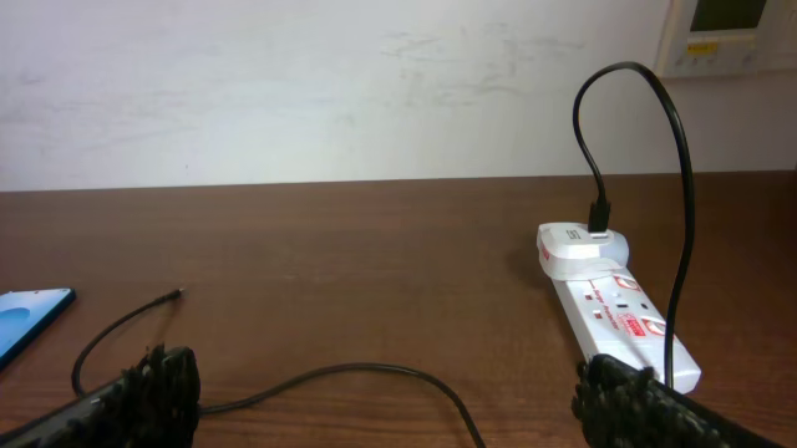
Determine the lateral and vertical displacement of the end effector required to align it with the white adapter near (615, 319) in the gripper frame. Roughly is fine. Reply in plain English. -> The alignment correction needed for the white adapter near (615, 319) in gripper coordinates is 17 cm right and 12 cm down.
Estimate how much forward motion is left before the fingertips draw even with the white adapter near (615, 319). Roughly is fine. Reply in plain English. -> Counting only the direction the gripper points, the white adapter near (615, 319) is ahead of the jaw tips by 18 cm.
